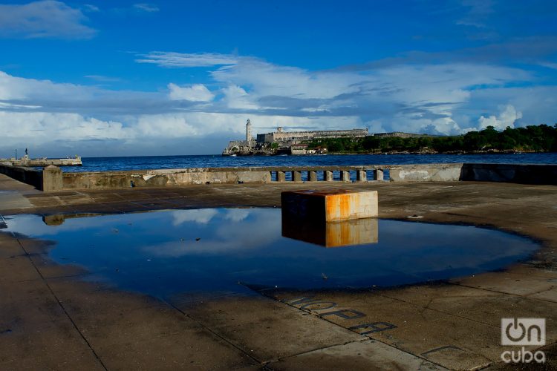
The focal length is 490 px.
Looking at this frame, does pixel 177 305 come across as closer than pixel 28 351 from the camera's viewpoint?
No

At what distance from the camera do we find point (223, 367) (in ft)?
11.7

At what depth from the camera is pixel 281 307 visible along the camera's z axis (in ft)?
16.0

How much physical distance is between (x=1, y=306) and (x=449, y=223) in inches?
321

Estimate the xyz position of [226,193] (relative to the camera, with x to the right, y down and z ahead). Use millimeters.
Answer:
(-1814, 274, 17359)

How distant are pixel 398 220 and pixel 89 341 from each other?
25.7 feet

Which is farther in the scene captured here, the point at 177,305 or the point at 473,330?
the point at 177,305

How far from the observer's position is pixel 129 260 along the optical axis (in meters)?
7.08

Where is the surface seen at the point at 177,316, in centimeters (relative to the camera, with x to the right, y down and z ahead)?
(-96, 124, 467)

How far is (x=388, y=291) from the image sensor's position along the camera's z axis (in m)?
5.36

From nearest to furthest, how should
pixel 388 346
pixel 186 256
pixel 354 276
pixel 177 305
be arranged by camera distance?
pixel 388 346, pixel 177 305, pixel 354 276, pixel 186 256

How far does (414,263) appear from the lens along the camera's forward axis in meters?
6.68

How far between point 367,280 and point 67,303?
3.33 meters

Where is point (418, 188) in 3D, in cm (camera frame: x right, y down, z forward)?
(504, 12, 1777)

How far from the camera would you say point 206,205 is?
14.0 meters

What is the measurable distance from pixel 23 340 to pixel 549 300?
4925 mm

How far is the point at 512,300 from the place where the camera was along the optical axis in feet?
16.2

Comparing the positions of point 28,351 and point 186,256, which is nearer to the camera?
point 28,351

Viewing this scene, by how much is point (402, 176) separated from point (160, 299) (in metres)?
18.1

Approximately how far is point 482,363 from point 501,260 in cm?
372

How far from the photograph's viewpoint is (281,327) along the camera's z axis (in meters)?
4.34

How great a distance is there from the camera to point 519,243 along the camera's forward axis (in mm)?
8008

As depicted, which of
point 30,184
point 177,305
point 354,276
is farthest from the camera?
point 30,184
